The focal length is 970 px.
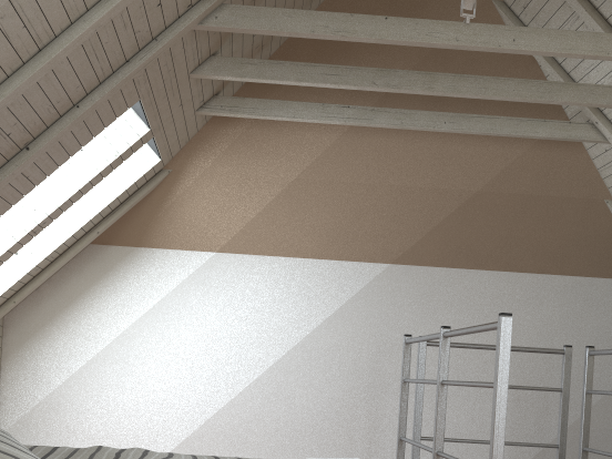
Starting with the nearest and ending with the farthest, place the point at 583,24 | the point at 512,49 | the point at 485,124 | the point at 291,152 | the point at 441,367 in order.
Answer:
the point at 441,367, the point at 512,49, the point at 583,24, the point at 485,124, the point at 291,152

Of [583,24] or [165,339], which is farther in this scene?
[165,339]

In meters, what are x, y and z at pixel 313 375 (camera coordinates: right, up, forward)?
(0.04, -0.84, 5.57)

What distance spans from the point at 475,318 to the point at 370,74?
74.9 inches

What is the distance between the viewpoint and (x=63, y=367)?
5.48 meters

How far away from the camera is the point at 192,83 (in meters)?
4.47

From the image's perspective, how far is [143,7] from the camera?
130 inches

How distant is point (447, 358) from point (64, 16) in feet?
5.50

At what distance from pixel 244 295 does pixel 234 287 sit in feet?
0.24

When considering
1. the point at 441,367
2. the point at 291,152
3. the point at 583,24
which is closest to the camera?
the point at 441,367

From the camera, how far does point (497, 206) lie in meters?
5.54

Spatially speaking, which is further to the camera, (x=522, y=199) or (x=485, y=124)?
(x=522, y=199)

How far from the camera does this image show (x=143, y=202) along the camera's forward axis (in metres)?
5.48

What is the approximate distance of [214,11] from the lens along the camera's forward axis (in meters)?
3.73

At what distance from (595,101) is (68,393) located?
3177 mm

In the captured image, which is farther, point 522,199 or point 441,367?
point 522,199

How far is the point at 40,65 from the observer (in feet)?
9.76

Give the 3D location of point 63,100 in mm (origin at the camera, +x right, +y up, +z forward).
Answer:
(-837, 440, 3453)

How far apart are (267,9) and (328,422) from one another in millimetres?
2632

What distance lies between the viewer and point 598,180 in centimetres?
548

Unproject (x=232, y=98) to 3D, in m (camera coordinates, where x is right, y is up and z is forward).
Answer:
(-0.36, 0.63, 4.92)

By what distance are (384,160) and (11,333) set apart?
230 cm

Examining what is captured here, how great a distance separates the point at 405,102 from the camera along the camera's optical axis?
5.24 meters
